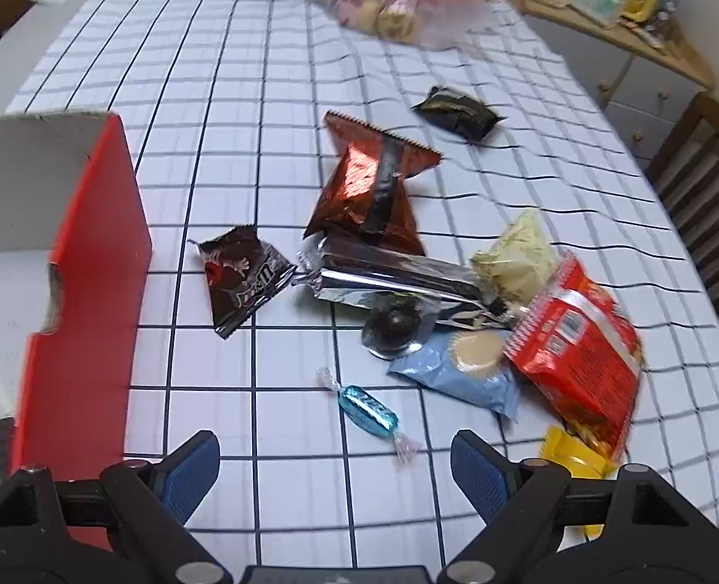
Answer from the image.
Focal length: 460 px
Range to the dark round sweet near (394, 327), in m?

0.26 m

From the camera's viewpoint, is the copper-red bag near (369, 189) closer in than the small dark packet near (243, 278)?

No

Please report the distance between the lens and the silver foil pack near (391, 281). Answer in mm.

261 mm

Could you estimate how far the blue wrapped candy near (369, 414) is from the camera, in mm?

238 mm

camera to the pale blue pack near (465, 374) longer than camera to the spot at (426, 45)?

No

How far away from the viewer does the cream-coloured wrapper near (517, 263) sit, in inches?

11 in

